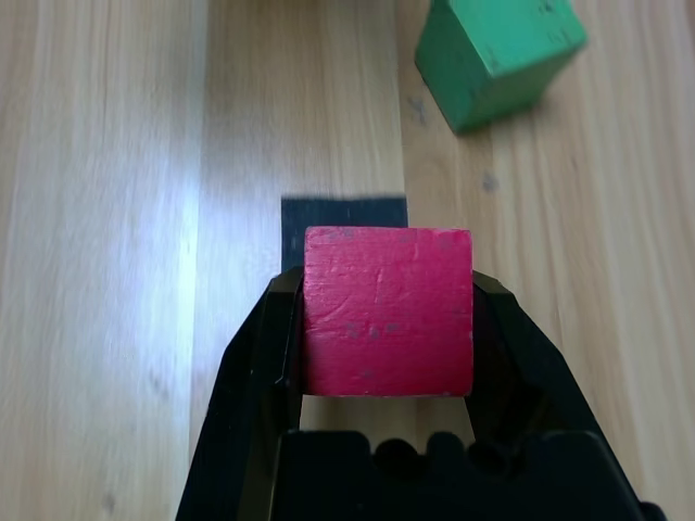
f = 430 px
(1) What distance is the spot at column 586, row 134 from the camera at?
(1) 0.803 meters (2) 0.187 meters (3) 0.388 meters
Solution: 2
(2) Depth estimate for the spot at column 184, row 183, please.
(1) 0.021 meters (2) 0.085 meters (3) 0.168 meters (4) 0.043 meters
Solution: 3
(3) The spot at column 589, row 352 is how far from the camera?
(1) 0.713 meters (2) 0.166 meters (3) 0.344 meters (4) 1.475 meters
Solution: 2
